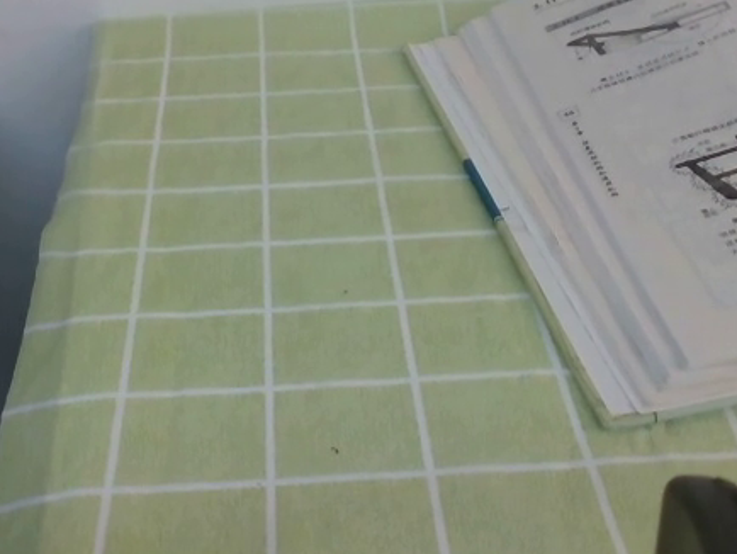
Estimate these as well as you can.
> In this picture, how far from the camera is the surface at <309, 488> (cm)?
31.0cm
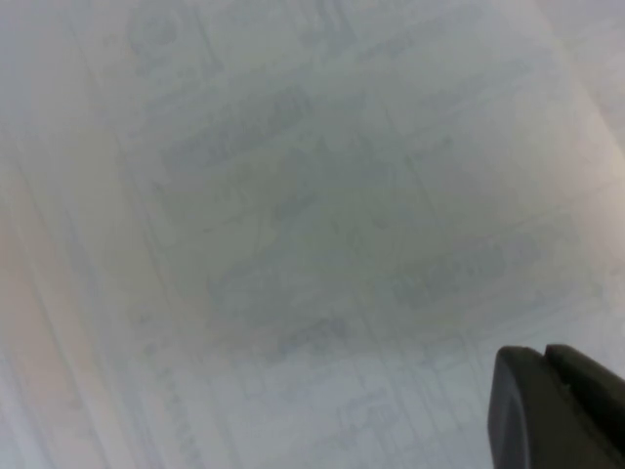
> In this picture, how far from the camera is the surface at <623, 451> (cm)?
7.9cm
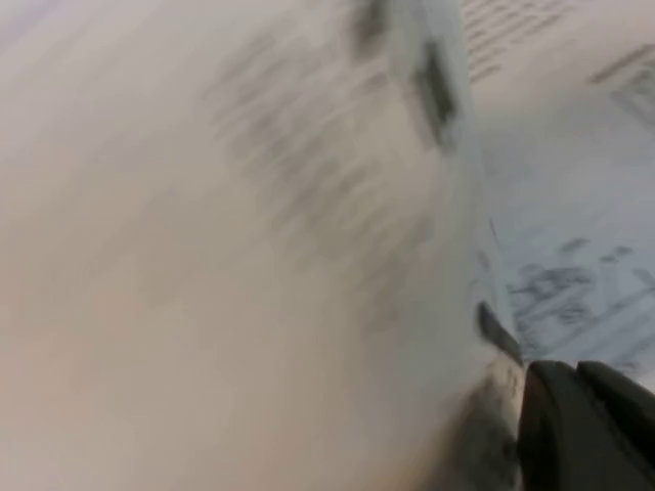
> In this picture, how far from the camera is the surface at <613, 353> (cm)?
16.3cm
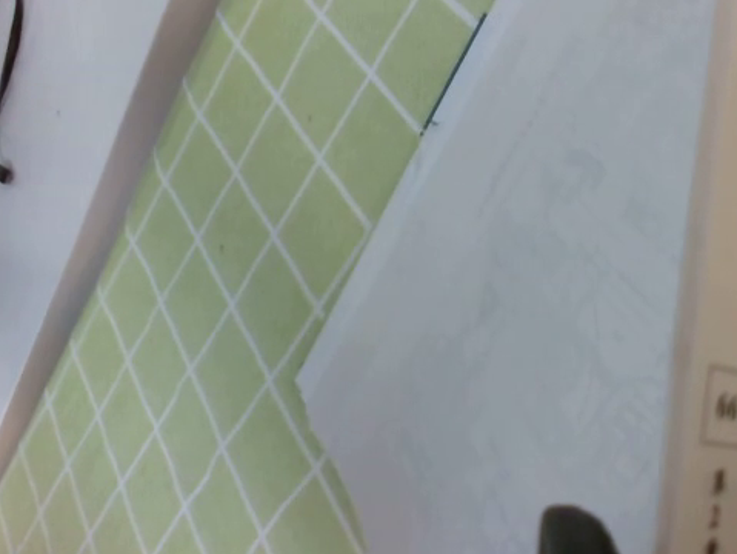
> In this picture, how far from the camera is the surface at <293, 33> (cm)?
42.2cm
